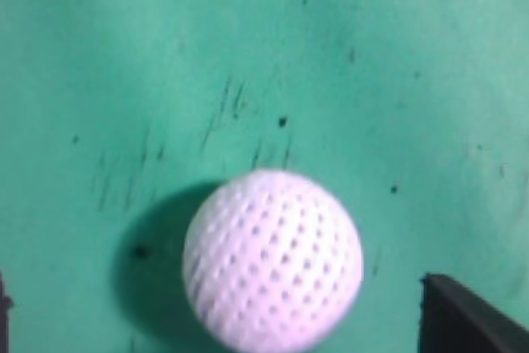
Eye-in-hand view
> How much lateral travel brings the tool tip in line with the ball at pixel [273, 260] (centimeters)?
1.5 centimeters right.
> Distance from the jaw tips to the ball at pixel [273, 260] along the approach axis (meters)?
0.010 meters.
